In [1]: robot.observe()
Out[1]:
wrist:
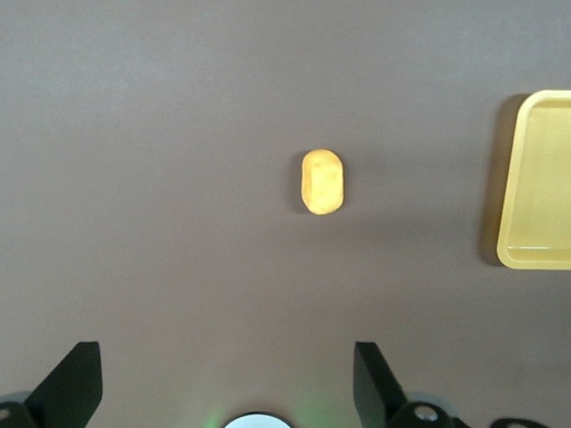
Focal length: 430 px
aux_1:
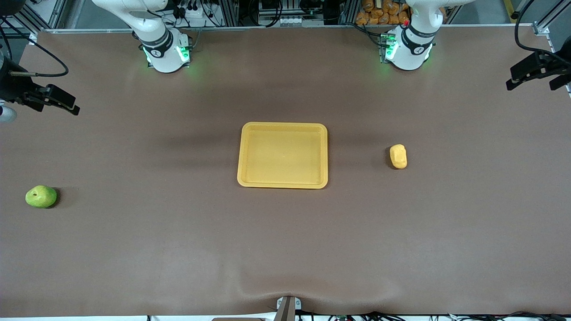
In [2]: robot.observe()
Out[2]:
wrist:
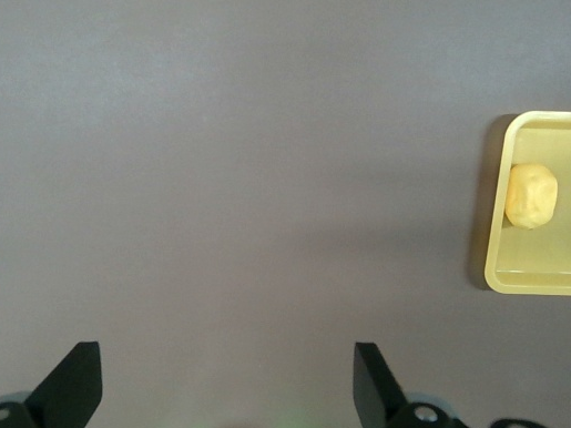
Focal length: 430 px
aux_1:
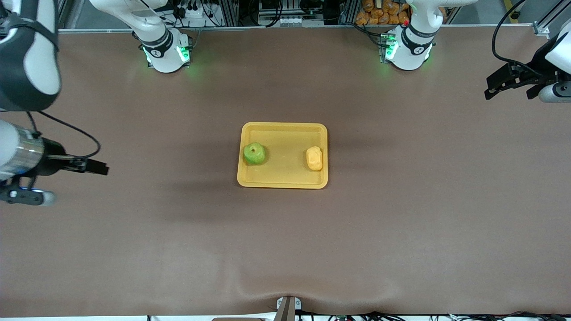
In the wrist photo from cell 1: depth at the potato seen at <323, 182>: 59.8 centimeters
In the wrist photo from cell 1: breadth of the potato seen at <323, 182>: 6.1 centimeters
